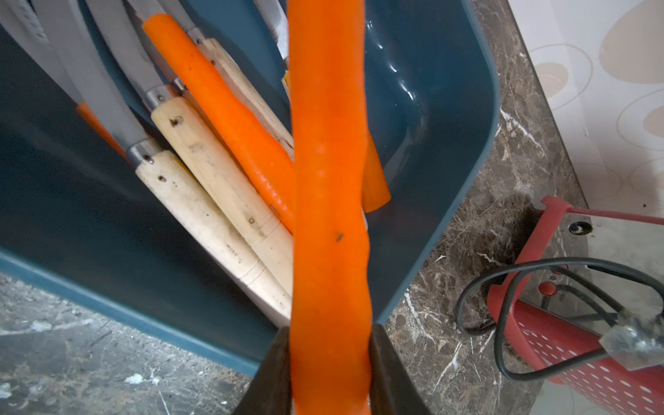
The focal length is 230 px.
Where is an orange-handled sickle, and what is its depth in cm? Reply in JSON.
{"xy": [266, 163], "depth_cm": 13.5}
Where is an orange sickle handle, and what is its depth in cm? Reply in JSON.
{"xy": [84, 110], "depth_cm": 12.4}
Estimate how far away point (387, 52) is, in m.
0.197
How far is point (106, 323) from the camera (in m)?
0.152
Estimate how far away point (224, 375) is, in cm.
18.9
